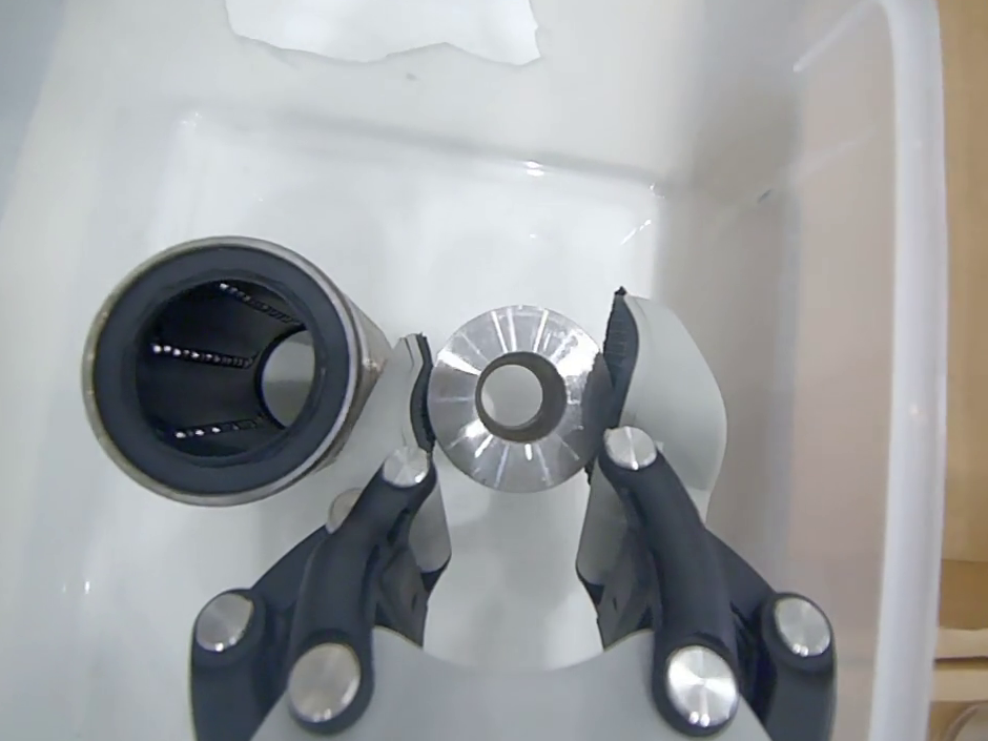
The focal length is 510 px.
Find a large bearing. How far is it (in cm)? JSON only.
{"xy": [222, 372], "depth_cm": 12.9}
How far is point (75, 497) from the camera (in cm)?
14.8
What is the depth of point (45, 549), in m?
0.144
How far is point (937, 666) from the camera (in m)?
0.113
